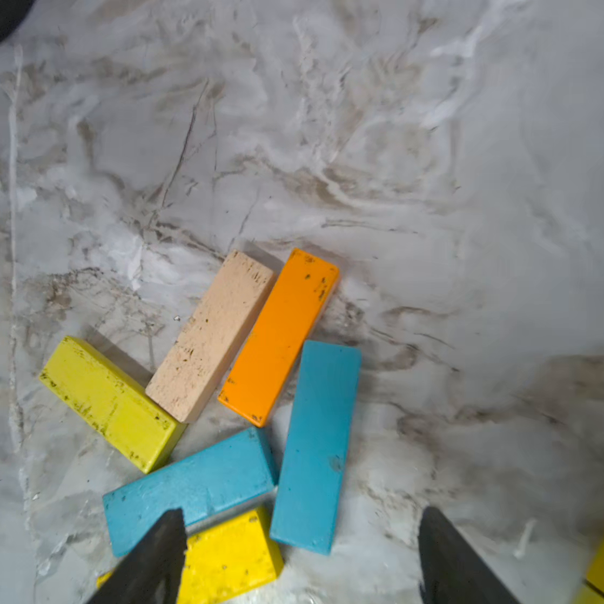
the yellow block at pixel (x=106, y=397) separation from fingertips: 0.152 m
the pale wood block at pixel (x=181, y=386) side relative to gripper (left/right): Left
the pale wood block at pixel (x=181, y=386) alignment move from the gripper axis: 0.066 m to the left, 0.027 m down
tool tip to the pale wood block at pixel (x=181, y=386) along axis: 0.097 m
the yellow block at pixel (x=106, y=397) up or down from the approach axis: Down
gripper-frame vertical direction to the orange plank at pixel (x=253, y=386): Down
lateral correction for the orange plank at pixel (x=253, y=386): Left
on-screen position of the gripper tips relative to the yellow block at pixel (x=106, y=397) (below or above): Below
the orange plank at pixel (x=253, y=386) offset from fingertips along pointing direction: 0.091 m
